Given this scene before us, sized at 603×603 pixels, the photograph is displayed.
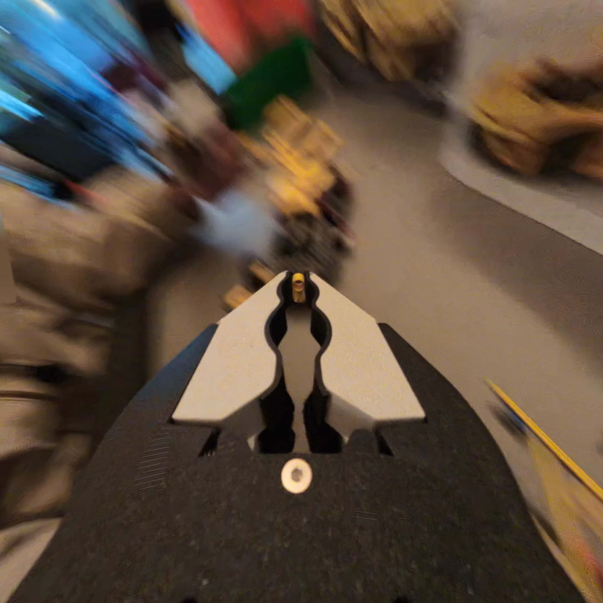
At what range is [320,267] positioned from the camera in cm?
26.1

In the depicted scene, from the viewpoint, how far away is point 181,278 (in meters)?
0.414

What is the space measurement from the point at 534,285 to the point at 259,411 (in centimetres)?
25.0

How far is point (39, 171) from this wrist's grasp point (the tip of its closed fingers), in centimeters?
286.6

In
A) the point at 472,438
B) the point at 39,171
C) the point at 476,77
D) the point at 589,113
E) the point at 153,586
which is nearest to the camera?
the point at 153,586

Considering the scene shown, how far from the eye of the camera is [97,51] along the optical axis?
2.751m

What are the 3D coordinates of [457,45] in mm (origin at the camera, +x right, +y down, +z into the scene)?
(179, -294, 290)

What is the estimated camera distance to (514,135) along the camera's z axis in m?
0.208

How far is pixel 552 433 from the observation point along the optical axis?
6.48 inches

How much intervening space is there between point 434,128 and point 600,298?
28.7cm

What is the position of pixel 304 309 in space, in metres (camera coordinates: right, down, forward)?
(0.004, 0.009, 0.287)

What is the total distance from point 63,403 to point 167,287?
0.675 ft

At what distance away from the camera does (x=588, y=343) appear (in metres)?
0.177

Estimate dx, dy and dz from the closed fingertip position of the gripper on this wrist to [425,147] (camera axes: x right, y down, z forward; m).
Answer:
(0.165, -0.189, 0.183)

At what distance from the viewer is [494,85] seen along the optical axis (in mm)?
203

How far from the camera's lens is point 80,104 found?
8.355ft

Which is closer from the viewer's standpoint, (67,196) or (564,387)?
(564,387)

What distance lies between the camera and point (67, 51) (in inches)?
108.03

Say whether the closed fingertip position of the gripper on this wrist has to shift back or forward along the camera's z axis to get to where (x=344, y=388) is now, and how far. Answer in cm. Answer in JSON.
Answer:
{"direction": "back", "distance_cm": 8.1}

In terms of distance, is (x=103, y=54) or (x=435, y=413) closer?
(x=435, y=413)

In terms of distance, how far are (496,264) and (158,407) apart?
0.897 ft

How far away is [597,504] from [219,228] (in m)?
0.496

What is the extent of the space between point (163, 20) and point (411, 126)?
1.045ft

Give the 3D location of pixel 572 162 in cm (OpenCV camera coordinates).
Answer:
(19.8, -10.2, 18.5)

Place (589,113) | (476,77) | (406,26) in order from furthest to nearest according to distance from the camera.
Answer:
(406,26) > (476,77) > (589,113)

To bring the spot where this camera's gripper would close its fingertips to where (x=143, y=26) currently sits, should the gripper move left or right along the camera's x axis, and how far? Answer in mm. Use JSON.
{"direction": "left", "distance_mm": 142}

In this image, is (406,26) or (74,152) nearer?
(406,26)
